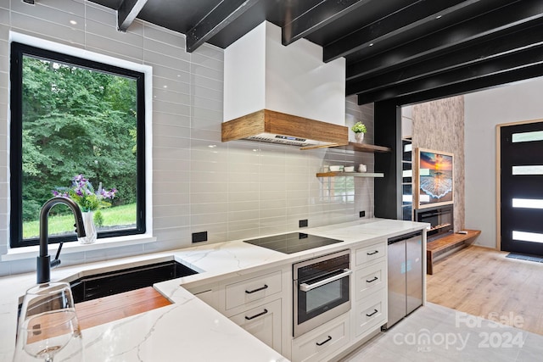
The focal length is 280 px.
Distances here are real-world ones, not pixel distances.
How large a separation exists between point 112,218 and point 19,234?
0.48m

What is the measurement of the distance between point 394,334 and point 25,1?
361 centimetres

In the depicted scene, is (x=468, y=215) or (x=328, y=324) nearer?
(x=328, y=324)

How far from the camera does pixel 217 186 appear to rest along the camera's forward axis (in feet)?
7.36

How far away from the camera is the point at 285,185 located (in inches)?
106

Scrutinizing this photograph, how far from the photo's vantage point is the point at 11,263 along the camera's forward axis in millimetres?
1497

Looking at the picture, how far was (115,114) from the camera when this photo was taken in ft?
6.45

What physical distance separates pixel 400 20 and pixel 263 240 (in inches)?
73.9

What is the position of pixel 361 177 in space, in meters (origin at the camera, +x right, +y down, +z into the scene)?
(1.15, -0.04, 3.51)

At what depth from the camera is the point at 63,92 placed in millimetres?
1761

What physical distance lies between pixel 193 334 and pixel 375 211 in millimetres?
3202

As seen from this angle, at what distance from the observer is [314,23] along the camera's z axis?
1776 mm

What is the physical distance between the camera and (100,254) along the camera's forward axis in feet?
5.72

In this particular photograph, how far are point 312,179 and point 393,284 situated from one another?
1.29 meters

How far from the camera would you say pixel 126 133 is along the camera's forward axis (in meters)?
2.00

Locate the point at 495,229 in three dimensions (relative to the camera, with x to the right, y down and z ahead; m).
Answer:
(4.47, 0.97, 5.54)

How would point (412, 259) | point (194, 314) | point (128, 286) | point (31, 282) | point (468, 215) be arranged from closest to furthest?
point (194, 314)
point (31, 282)
point (128, 286)
point (412, 259)
point (468, 215)

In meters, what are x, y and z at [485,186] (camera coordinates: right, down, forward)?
(4.41, 0.12, 5.70)

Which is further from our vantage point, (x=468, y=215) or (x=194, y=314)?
(x=468, y=215)

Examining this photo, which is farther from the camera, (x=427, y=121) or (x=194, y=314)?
(x=427, y=121)

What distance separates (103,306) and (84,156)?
3.52 ft

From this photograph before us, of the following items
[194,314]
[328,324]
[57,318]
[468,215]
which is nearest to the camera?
[57,318]

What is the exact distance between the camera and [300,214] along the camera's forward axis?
282 centimetres
